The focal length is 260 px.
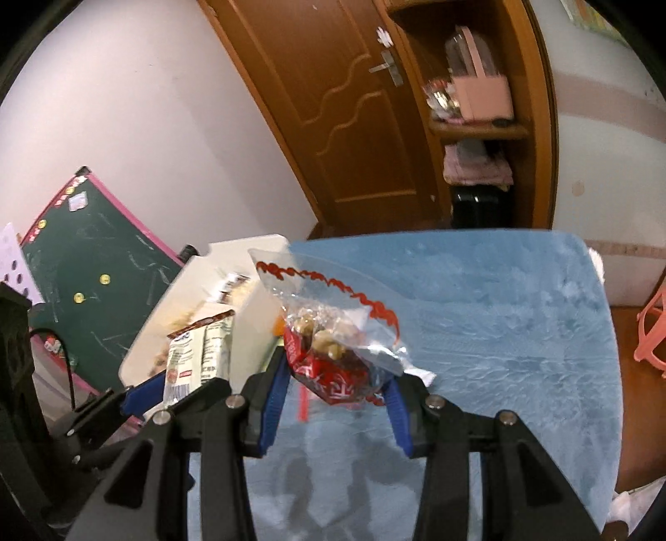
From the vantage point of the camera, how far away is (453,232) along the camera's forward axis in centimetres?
35.1

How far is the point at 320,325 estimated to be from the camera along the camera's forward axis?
95mm

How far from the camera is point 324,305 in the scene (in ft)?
0.307

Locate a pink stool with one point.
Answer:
(654, 329)

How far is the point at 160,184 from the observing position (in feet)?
2.620

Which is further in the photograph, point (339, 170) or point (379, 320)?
point (339, 170)

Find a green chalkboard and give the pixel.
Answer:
[96,258]

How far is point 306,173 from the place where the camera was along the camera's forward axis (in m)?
1.515

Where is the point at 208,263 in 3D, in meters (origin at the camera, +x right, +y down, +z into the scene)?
(-0.264, -0.049, 0.491)

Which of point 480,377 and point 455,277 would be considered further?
point 455,277

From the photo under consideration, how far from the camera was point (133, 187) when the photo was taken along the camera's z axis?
2.283 feet

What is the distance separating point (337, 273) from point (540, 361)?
242mm

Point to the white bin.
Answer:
(250,246)

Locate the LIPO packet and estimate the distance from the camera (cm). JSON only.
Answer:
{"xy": [200, 354], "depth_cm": 15.3}

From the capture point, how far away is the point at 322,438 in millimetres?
232

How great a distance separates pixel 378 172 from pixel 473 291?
1256 mm

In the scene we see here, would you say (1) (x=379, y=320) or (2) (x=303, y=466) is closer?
(1) (x=379, y=320)

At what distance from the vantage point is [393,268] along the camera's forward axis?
0.356m

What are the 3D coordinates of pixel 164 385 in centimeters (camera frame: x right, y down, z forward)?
(-12.1, 7.1, 14.3)

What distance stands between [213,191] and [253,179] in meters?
0.271

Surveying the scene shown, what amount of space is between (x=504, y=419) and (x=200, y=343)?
0.178 meters
